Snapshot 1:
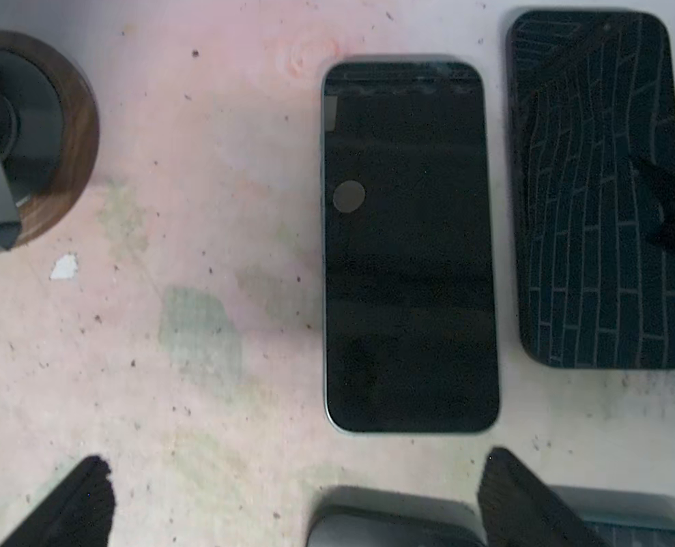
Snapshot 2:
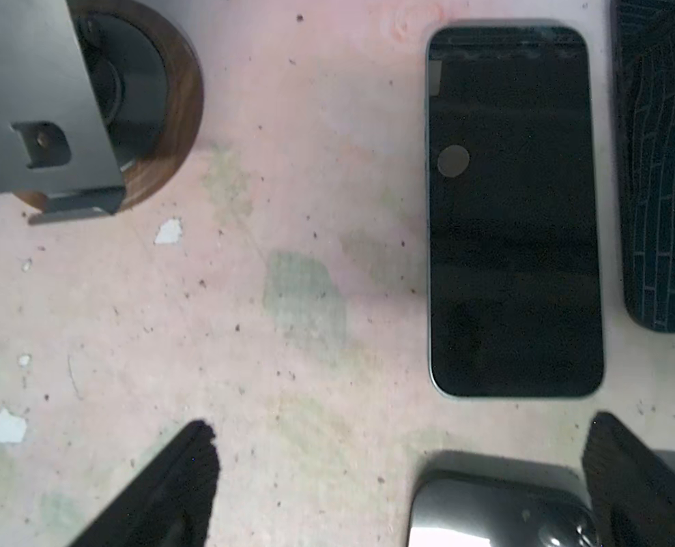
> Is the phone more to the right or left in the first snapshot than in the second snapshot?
Left
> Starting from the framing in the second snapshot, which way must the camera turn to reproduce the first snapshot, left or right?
Right
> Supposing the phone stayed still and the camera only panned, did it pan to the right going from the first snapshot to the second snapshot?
No
